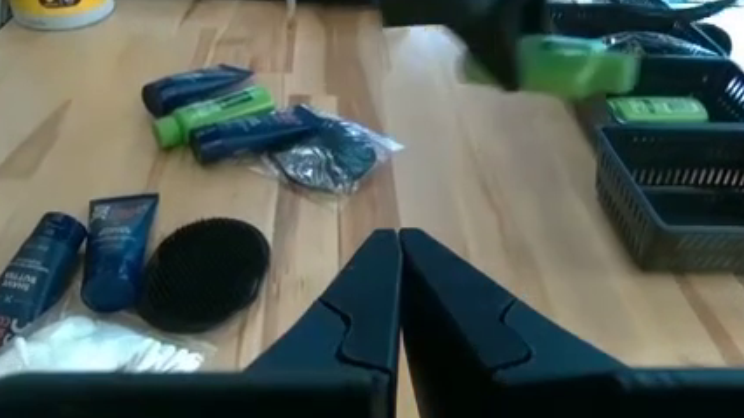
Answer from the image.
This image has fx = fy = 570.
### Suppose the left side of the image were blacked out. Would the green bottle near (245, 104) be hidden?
yes

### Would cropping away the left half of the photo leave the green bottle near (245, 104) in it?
no

